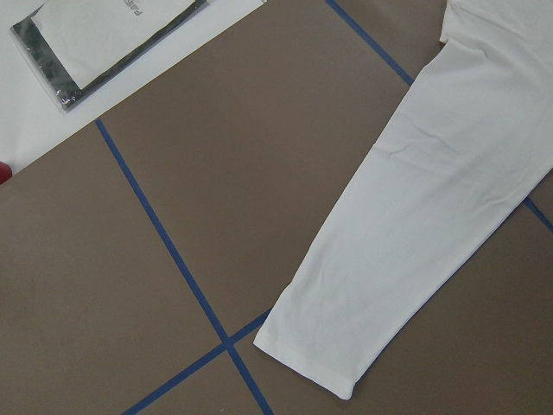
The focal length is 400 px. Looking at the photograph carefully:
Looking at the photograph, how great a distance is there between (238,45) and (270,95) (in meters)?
0.11

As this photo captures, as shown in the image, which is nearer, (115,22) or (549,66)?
(549,66)

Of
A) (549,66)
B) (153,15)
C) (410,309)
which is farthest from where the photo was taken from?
(153,15)

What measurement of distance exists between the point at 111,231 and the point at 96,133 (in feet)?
0.53

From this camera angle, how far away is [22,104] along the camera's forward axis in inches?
31.20

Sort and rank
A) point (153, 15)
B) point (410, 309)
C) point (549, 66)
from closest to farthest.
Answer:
point (410, 309) → point (549, 66) → point (153, 15)

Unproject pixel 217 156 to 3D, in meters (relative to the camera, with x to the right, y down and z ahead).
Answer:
(-0.085, -0.075, 0.573)

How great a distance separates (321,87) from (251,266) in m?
0.27

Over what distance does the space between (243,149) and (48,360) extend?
1.259 feet

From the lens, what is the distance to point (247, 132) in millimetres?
576

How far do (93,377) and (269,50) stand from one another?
0.52 metres

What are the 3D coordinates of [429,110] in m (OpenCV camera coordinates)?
(0.205, -0.134, 0.540)

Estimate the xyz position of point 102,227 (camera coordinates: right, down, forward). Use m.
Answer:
(-0.248, 0.026, 0.570)

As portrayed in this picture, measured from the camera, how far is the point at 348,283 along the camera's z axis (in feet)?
1.62

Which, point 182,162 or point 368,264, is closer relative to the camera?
point 368,264

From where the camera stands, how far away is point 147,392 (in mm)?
497

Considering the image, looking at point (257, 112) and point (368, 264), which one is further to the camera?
point (257, 112)

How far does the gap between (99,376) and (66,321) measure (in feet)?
0.29

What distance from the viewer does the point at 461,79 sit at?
545mm

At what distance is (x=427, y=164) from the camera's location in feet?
1.71

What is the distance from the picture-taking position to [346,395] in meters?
0.46

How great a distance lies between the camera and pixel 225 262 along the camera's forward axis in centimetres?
52.8

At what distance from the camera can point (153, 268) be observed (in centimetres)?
54.1
